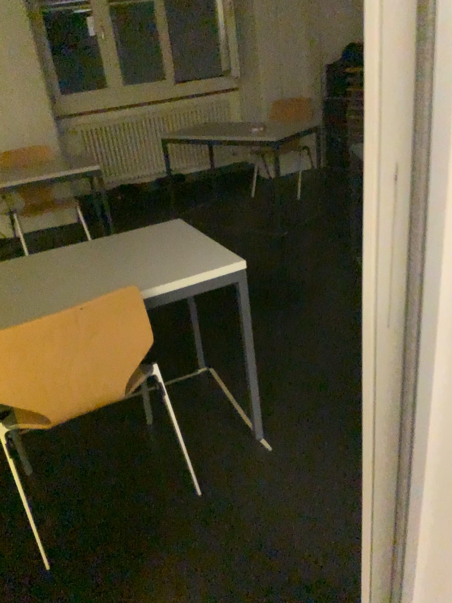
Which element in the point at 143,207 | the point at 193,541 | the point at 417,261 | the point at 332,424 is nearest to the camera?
the point at 417,261

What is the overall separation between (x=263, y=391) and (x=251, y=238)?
199cm

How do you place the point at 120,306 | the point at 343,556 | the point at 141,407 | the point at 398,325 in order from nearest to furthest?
the point at 398,325 < the point at 120,306 < the point at 343,556 < the point at 141,407

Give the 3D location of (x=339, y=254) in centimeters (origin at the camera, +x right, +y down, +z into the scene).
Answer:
(76, -27, 335)

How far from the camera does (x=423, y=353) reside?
565 mm

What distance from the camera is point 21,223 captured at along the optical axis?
390 centimetres

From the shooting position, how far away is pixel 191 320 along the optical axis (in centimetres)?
244

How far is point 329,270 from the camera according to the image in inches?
124

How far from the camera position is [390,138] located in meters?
0.52

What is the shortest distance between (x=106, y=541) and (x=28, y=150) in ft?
12.3

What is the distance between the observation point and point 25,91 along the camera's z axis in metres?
4.29

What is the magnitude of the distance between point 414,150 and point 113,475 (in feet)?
5.39

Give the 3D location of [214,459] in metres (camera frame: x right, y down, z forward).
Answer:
(-0.04, 0.60, 1.83)

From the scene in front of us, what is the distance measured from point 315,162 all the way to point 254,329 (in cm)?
261

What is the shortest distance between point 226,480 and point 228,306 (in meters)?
1.32

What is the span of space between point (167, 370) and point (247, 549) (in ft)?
3.39

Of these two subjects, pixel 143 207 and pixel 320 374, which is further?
pixel 143 207

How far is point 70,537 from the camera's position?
63.0 inches

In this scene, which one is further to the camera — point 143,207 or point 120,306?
point 143,207

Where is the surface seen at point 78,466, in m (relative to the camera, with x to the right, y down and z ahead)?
(-0.55, 0.64, 1.87)

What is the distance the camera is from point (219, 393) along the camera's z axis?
7.21ft

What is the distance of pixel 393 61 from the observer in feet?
1.59

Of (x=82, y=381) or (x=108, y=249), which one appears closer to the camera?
(x=82, y=381)
